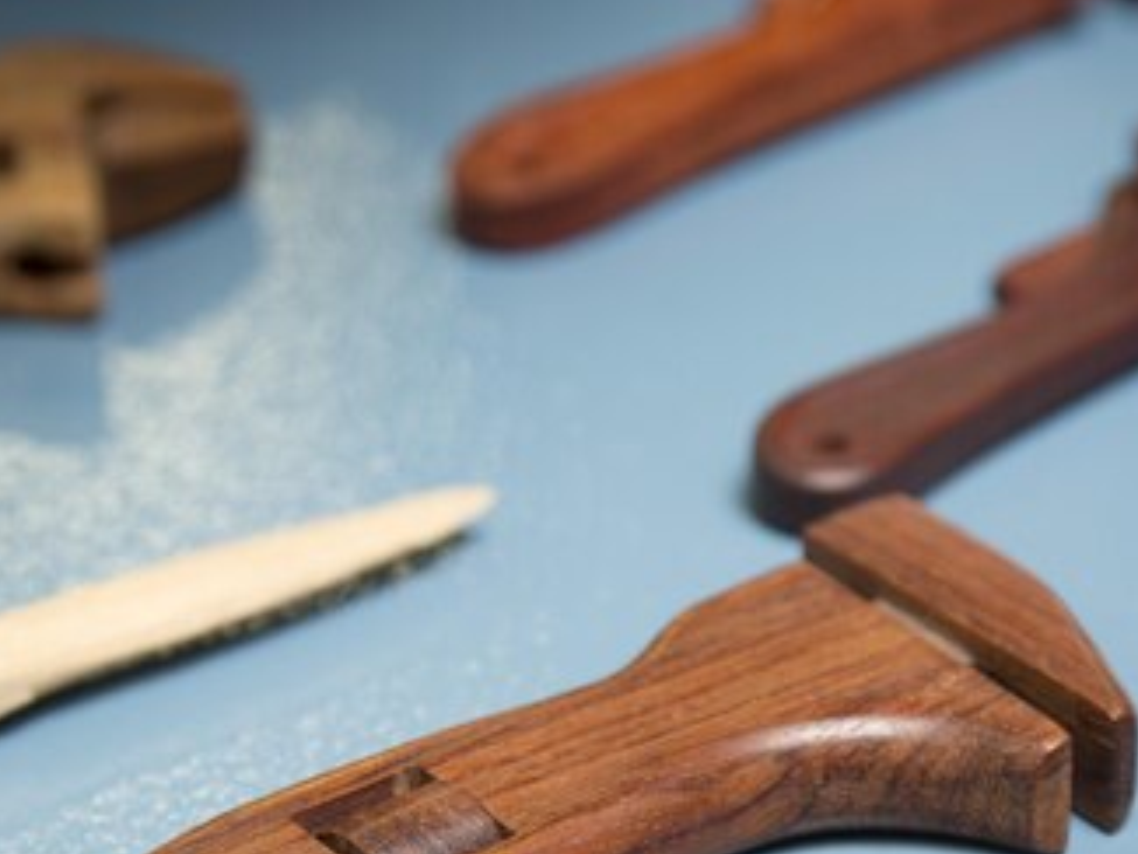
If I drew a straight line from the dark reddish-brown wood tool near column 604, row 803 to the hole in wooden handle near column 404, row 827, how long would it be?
23 mm.
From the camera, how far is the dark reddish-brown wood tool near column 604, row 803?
584 mm.
